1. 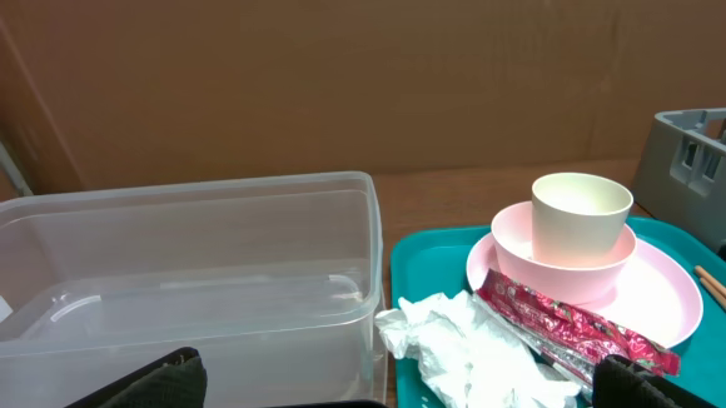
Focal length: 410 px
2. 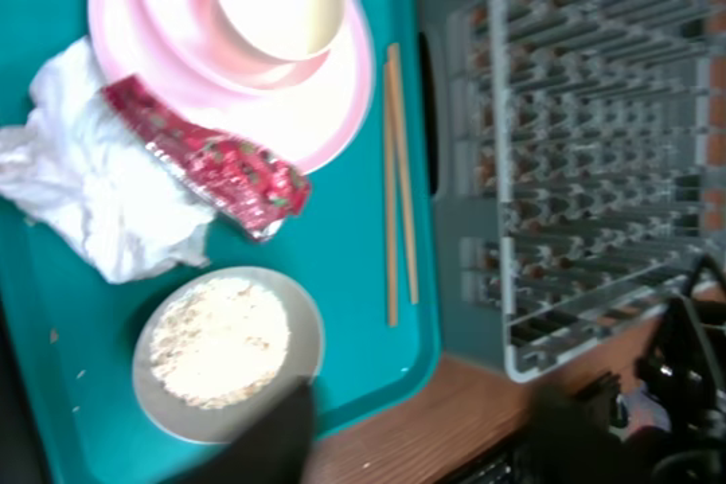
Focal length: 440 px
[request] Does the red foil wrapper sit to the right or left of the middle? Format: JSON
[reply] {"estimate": "left"}
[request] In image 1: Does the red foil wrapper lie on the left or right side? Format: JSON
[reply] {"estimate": "right"}
